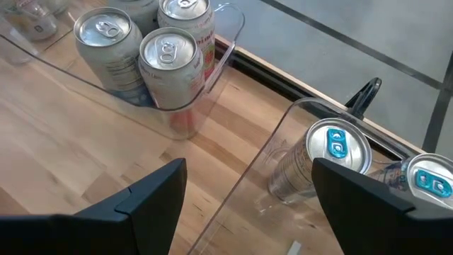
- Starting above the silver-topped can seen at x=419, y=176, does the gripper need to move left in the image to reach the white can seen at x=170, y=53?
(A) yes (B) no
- A
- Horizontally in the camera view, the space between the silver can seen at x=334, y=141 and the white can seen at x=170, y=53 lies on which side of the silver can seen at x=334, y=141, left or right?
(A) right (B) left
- B
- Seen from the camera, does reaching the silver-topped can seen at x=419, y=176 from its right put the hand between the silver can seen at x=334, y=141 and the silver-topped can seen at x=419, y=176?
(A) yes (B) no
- B
